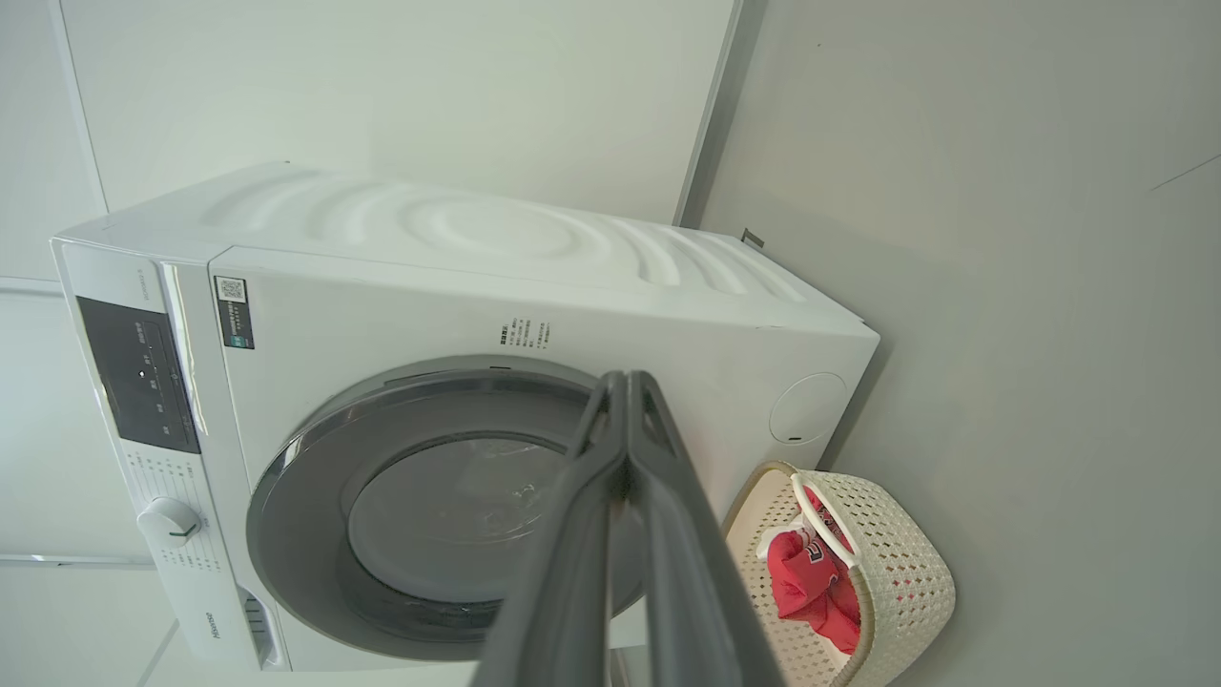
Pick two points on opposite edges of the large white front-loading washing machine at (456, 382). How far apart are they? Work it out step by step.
Real span ≈ 79.3 cm
Opposite edges: (129, 488), (791, 274)
Span in the image = √((791 − 129)² + (488 − 274)²) = 696 px
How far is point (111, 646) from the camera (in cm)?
97.8
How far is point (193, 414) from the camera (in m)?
0.411
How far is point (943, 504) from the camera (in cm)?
46.0
